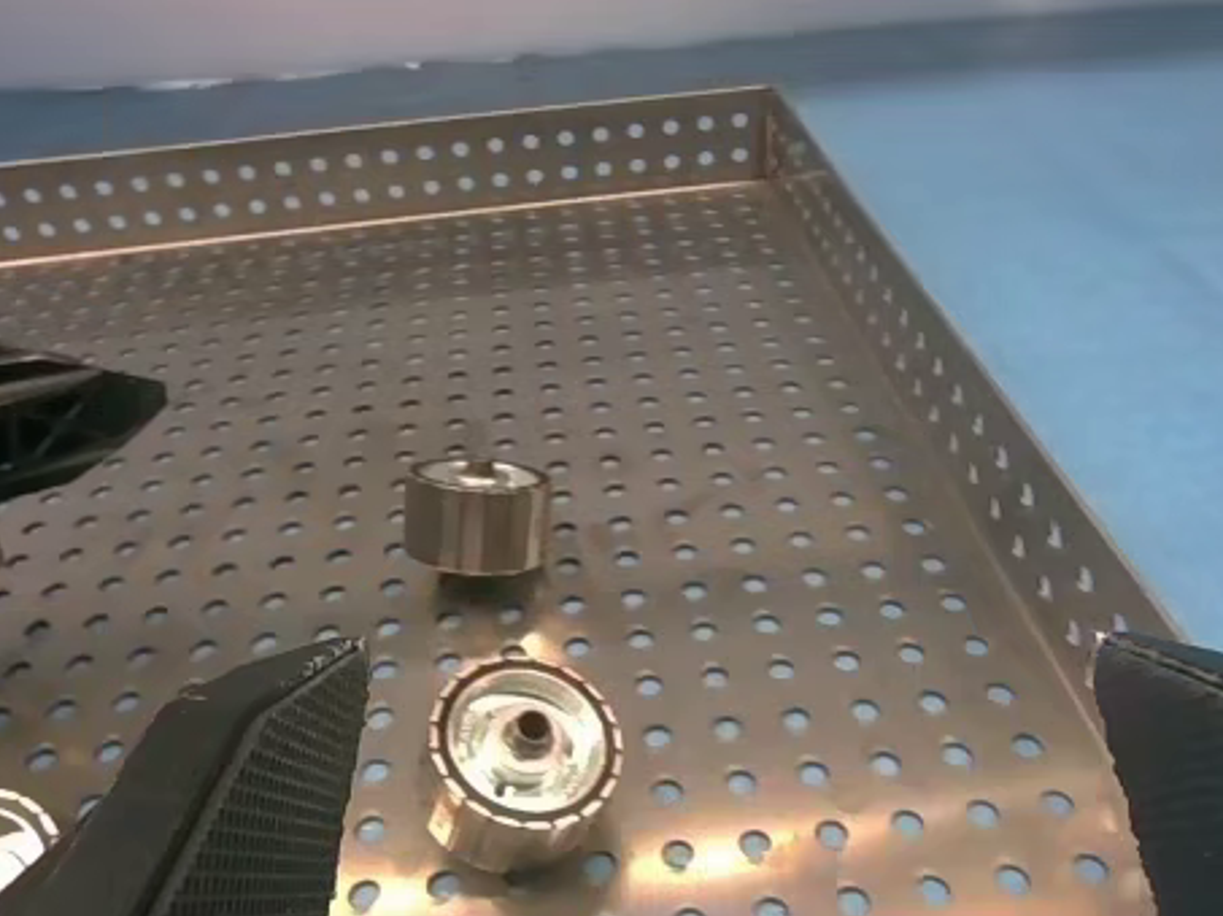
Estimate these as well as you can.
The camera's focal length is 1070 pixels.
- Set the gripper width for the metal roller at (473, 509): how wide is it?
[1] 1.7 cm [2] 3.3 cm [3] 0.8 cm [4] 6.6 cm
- 2
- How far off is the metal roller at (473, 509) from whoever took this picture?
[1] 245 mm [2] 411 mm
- 1
